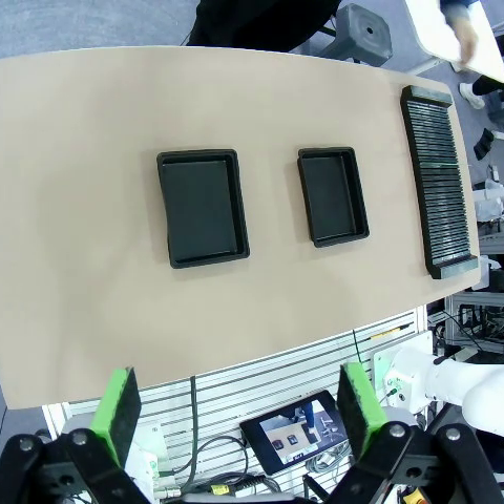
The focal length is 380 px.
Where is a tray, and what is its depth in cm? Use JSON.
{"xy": [200, 181], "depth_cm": 63.9}
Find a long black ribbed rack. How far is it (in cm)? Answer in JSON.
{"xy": [449, 257], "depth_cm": 86.5}
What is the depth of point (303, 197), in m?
0.711
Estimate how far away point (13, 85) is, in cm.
51.3
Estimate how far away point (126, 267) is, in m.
0.595
